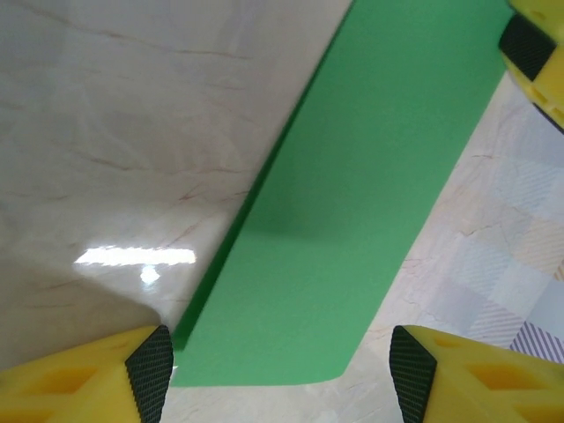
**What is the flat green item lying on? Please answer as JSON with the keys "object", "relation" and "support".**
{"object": "flat green item", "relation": "on", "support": "shiny, veined, marble-like surface"}

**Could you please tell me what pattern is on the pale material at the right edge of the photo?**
A checked pattern

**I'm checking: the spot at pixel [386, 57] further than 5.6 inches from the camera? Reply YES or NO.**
NO

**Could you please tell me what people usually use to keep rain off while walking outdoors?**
An umbrella or raincoat

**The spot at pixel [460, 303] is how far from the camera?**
approximately 10.6 inches

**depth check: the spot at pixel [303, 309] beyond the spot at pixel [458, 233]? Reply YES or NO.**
NO

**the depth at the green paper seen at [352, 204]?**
approximately 4.7 inches

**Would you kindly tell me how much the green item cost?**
I can't tell from the photo

